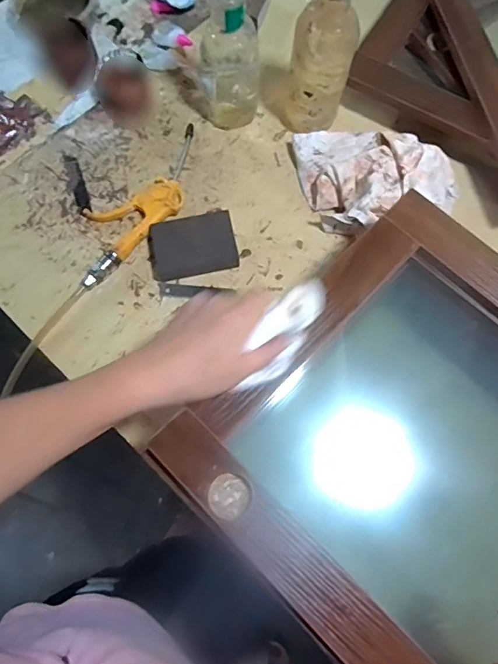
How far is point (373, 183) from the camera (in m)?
0.557
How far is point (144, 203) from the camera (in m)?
0.584
